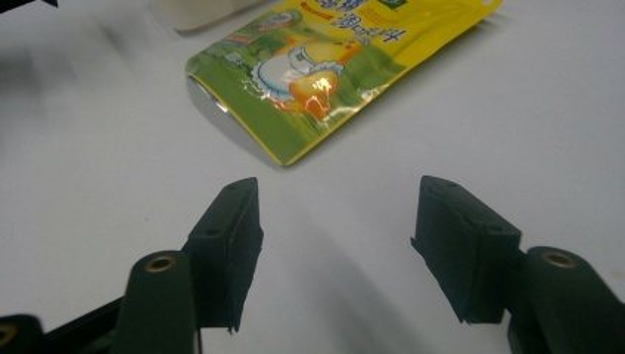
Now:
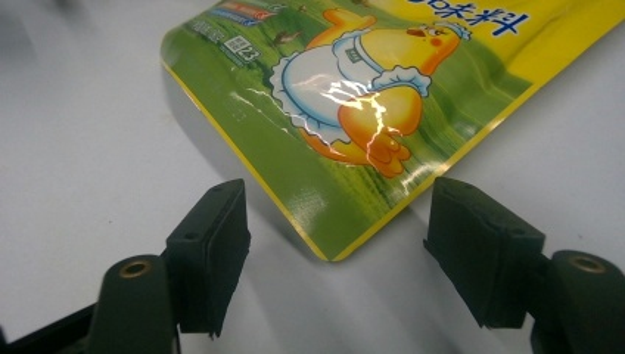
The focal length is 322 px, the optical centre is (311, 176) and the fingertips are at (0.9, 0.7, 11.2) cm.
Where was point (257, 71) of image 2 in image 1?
[243, 69]
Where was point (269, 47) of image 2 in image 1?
[251, 57]
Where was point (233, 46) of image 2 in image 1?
[230, 57]
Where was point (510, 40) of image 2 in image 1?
[394, 44]
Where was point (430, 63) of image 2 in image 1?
[344, 58]
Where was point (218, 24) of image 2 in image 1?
[222, 48]
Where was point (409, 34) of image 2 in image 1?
[333, 44]
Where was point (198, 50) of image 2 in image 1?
[209, 63]
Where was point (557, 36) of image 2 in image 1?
[424, 41]
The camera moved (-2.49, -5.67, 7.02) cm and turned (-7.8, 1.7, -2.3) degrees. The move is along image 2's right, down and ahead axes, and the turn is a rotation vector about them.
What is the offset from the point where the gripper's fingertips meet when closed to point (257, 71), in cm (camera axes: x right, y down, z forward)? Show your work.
In image 1: (243, 69)
Lens distortion: small
Corrected for the turn = (243, 69) rotated by (7.8, -1.7, 2.3) degrees = (234, 14)
Parallax in y = 14 - 71 = -57 px
Pixels from centre = 14 - 176 = -162 px
Depth = (focal length × move down - pixels from centre × move ahead) / parallax = (322 × (-5.67) - (-162) × 7.02) / (-57) = (-1825.74 - (-1137.24)) / (-57) = -688.5 / (-57) = 12.1 cm
Right of the camera = (x - centre x) × depth / focal length = (257 - 311) × 12.1 / 322 = -2.0 cm
Down from the camera = (y - centre y) × depth / focal length = (71 - 176) × 12.1 / 322 = -3.9 cm
Offset = (right, down, depth) - fingertips = (-2.0, -3.9, 12.1) - (0.9, 0.7, 11.2) = (-2.9, -4.6, 0.9) cm
Between the fingers? no
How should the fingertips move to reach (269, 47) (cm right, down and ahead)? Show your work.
In image 1: (251, 57)
Lens distortion: small
Corrected for the turn = (251, 57) rotated by (7.8, -1.7, 2.3) degrees = (243, 1)
Parallax in y = 1 - 47 = -46 px
Pixels from centre = 1 - 176 = -175 px
Depth = (focal length × move down - pixels from centre × move ahead) / parallax = (322 × (-5.67) - (-175) × 7.02) / (-46) = (-1825.74 - (-1228.5)) / (-46) = -597.24 / (-46) = 13.0 cm
Right of the camera = (x - centre x) × depth / focal length = (269 - 311) × 13.0 / 322 = -1.7 cm
Down from the camera = (y - centre y) × depth / focal length = (47 - 176) × 13.0 / 322 = -5.2 cm
Offset = (right, down, depth) - fingertips = (-1.7, -5.2, 13.0) - (0.9, 0.7, 11.2) = (-2.6, -5.9, 1.8) cm
Between the fingers? no
